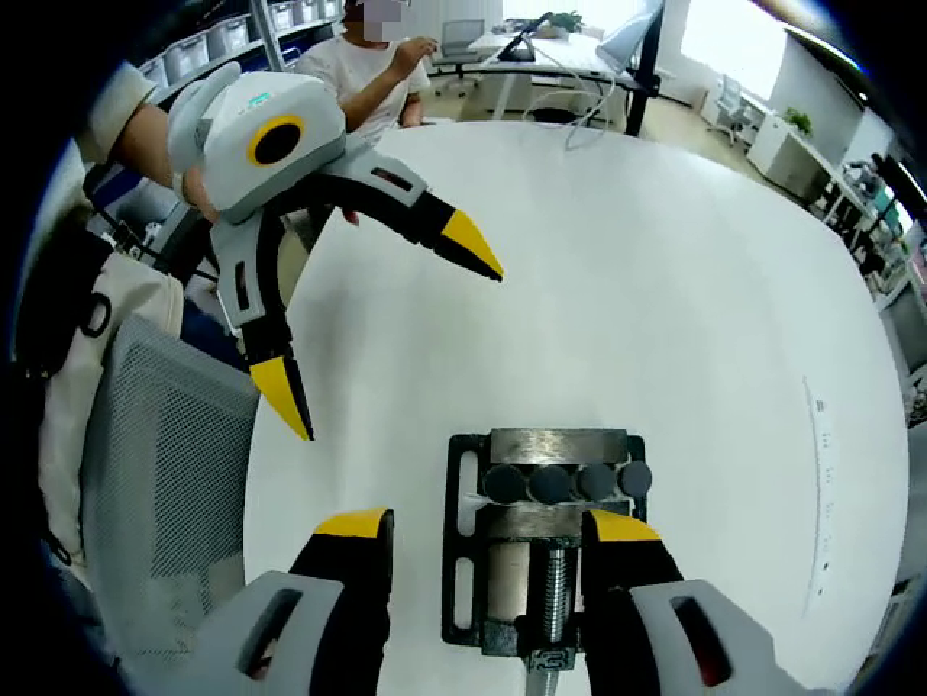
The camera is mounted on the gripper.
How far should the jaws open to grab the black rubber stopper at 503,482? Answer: Approximately 0.020 m.
